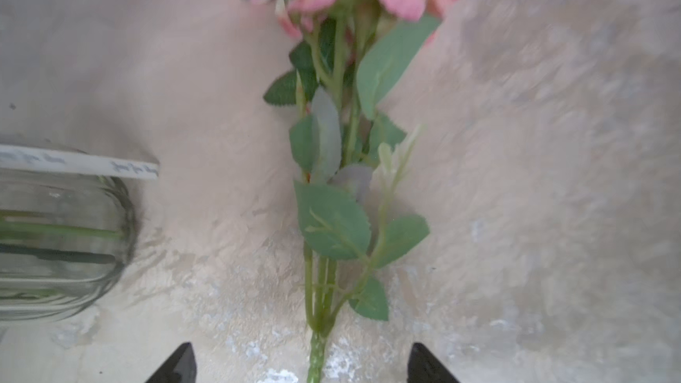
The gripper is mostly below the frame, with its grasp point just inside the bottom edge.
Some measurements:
Prompt: which way to nudge the arm for the vase, left or right
Reply in plain English.
Response: It's left for the vase.

Prompt: As seen by the hand camera, should the hand move up or down to line up on the vase? Reply in plain English.
Response: Up, toward the vase.

Prompt: would 1 inch of forward travel leave the gripper short of the vase
Response: Yes.

